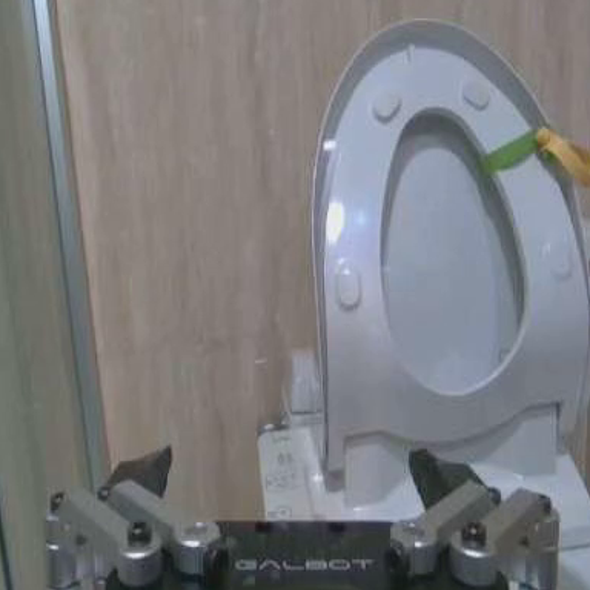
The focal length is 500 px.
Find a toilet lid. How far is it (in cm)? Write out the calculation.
Location: (454, 294)
Endpoints: (314, 249), (579, 232)
Apparent size = sqrt((579 - 314)^2 + (249 - 232)^2) = 266 px
Actual size: about 37.1 cm
Depth = focal length * actual size / apparent size = 500 * 37.1 / 266 = 69.7 cm
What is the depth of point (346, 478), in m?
0.73
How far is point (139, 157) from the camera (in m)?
0.97
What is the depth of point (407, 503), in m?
0.72
